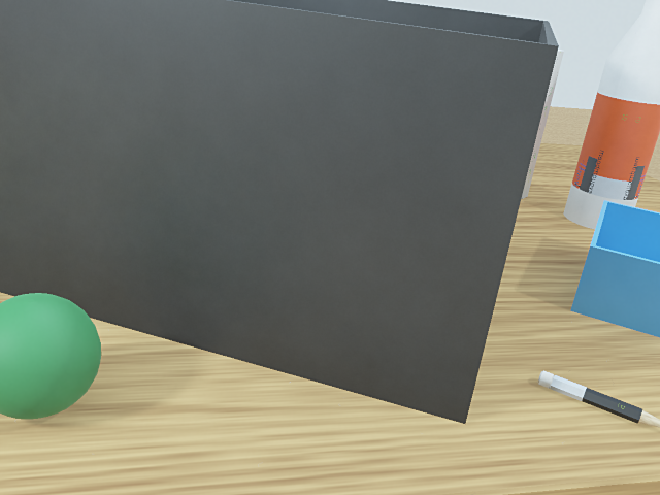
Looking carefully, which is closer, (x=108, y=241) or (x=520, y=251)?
(x=108, y=241)

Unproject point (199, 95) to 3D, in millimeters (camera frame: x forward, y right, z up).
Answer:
(355, -74, 86)

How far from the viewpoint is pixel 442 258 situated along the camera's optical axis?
0.346 metres

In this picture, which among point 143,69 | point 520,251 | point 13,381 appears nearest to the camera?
point 13,381

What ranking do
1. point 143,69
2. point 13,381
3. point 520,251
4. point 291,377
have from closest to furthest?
point 13,381 < point 143,69 < point 291,377 < point 520,251

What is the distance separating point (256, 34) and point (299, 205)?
0.314 feet

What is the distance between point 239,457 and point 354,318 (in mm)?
103

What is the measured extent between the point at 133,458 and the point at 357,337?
0.142 m

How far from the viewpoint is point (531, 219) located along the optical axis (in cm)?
74.6

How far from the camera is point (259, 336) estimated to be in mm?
402

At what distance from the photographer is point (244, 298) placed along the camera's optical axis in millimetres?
395

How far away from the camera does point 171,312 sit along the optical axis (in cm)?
41.7

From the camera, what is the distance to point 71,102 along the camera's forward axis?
1.254ft

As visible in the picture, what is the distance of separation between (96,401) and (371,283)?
0.566 feet

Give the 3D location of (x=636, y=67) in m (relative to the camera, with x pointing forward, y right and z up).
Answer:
(0.667, 0.326, 0.191)

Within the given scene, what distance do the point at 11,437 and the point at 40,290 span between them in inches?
5.61

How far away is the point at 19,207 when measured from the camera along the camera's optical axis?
424 millimetres

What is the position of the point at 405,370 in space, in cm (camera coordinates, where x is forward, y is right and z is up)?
(37.8, 4.6, -7.4)

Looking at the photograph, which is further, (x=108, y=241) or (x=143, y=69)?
(x=108, y=241)

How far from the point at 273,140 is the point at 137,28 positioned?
9.9 centimetres

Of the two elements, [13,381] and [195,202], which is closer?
[13,381]

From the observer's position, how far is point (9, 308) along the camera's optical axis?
0.319 meters

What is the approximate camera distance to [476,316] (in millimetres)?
352
